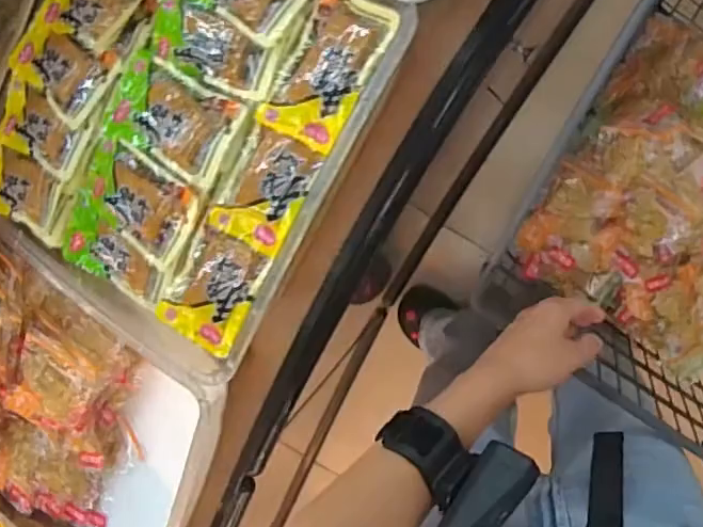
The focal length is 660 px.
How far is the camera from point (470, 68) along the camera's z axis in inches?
20.55

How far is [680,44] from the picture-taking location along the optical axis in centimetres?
64.6

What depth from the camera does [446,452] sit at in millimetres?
378

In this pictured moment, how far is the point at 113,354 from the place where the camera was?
561mm

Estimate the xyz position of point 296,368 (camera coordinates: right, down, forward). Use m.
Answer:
(-0.052, 0.096, 0.606)

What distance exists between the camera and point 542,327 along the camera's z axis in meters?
0.443

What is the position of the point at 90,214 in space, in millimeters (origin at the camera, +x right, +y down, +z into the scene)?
(-209, -40, 490)

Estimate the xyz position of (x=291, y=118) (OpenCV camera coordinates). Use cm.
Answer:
(-4.3, -9.6, 43.3)

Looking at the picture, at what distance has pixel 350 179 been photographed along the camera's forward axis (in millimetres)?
550

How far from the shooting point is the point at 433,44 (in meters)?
0.515

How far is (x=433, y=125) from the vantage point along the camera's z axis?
0.528m

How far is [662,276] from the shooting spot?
654 millimetres
